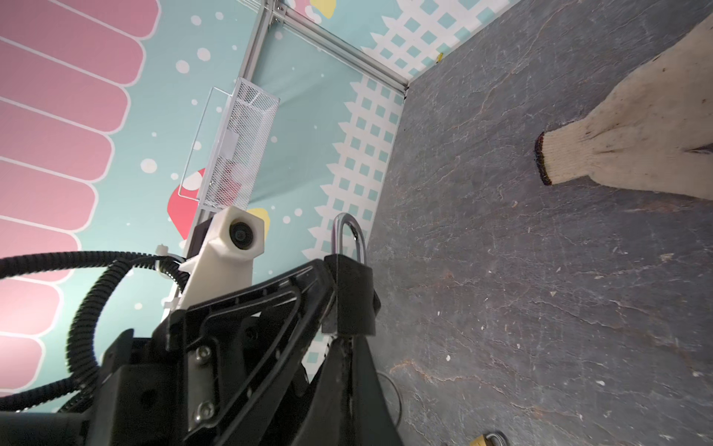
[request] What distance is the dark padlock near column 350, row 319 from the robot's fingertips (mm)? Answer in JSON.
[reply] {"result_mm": 13}
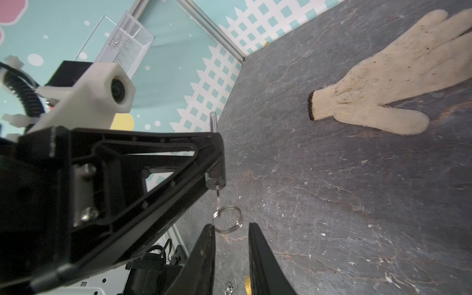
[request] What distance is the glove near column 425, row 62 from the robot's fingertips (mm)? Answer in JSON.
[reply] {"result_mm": 325}
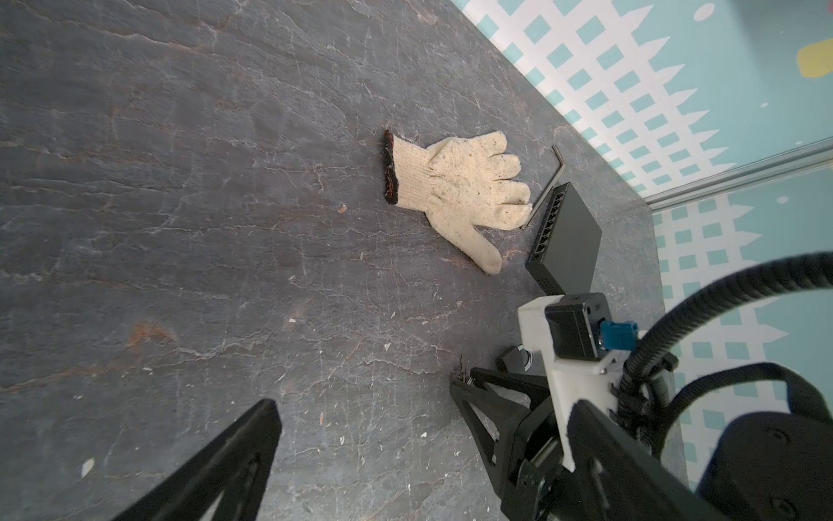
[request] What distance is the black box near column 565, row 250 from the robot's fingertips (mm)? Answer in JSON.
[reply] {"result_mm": 349}
